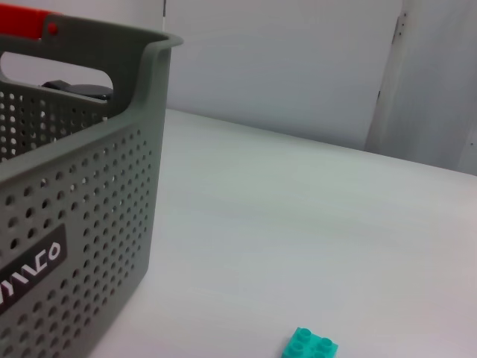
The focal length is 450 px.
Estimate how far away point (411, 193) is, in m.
0.628
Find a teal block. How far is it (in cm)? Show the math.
Position in the image: (309, 345)
Opposite edges: (287, 342), (333, 342)
Span in pixels = 333 - 287 = 46 px
Real span ≈ 3.3 cm
Depth = focal length · real span / span in pixels = 450 · 3.3 / 46 = 32.3 cm
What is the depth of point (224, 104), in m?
0.855
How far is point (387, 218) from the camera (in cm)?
54.8
